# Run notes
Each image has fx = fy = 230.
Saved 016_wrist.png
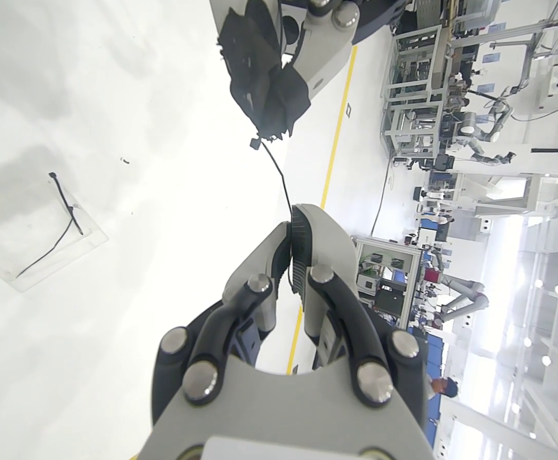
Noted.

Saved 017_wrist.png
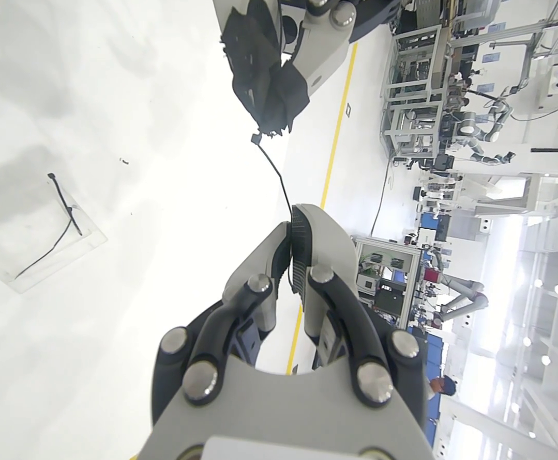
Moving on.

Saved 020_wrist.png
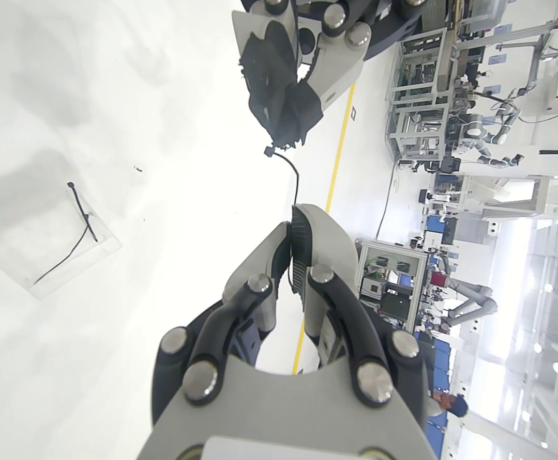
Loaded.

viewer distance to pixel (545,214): 4.28 metres
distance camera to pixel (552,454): 3.58 metres
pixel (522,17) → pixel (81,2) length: 5.86 metres
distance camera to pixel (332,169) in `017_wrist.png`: 2.44 metres
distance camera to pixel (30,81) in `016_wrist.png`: 0.26 metres
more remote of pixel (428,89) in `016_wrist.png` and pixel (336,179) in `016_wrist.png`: Pixel (428,89) in `016_wrist.png`
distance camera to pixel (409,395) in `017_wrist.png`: 0.06 metres
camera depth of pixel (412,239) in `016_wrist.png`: 5.73 metres
